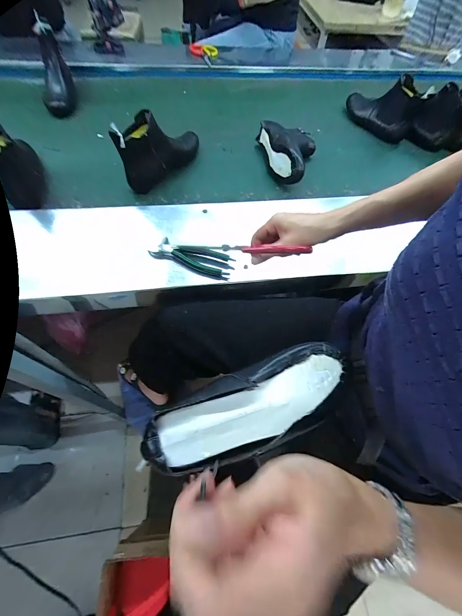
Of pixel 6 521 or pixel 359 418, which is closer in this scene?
pixel 359 418

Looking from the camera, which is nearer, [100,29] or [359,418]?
[359,418]

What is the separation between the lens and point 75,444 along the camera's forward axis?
1.022 m

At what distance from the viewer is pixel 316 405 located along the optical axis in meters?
0.280

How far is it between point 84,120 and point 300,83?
2.761 feet

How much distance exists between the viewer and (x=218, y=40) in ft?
3.670

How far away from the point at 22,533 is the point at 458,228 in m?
1.348

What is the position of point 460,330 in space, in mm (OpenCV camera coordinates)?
(139, 14, 155)

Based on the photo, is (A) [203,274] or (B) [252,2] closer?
(A) [203,274]

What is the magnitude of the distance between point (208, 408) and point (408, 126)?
1.021m

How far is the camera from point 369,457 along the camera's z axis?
13.32 inches

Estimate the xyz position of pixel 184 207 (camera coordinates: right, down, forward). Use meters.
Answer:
(-0.107, -0.231, 0.589)

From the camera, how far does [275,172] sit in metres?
0.699

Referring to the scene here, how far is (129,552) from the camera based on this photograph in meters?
0.616

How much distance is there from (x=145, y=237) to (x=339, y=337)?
47.0 cm

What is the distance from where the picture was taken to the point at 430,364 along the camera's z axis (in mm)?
174

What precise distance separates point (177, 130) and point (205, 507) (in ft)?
4.172

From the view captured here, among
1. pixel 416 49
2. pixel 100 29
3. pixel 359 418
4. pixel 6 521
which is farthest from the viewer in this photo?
pixel 416 49

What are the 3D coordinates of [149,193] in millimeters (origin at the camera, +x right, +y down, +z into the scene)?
(-205, -289, 646)

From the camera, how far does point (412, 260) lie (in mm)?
188

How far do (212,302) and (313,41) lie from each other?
7.899 feet

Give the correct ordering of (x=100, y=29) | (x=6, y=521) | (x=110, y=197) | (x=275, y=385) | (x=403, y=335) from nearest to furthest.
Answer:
1. (x=403, y=335)
2. (x=275, y=385)
3. (x=110, y=197)
4. (x=6, y=521)
5. (x=100, y=29)

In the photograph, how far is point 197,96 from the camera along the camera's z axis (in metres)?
0.946
